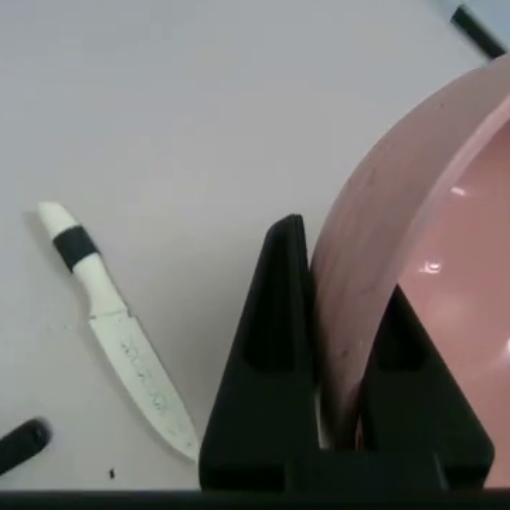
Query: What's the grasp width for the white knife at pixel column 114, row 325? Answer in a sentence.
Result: A grasp on the white knife at pixel column 114, row 325 requires a jaw opening of about 2.7 cm.
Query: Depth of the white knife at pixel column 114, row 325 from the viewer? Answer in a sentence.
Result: Along the camera's viewing axis, the white knife at pixel column 114, row 325 is 31.2 cm out.
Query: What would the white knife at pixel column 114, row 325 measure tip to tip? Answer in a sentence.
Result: A ruler laid along the white knife at pixel column 114, row 325 would read about 20.6 cm.
